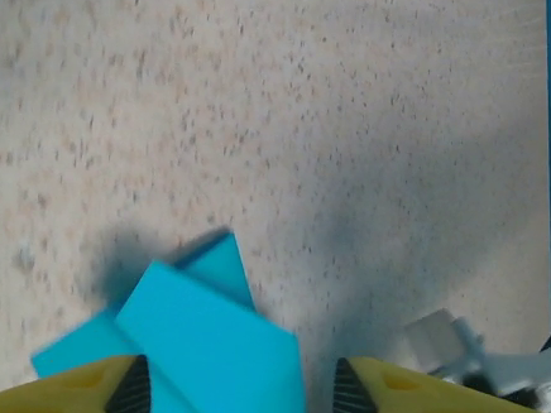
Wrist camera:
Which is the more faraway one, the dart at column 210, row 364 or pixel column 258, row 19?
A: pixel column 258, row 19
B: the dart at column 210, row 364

A

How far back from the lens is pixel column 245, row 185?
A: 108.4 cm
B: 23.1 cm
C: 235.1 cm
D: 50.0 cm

B

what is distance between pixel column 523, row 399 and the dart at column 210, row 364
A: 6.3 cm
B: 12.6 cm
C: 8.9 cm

B

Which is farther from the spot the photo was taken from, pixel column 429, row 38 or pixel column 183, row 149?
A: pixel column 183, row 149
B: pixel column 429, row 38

B

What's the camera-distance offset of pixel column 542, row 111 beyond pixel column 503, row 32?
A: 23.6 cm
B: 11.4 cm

B

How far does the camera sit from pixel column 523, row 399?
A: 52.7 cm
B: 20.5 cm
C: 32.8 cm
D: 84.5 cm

B

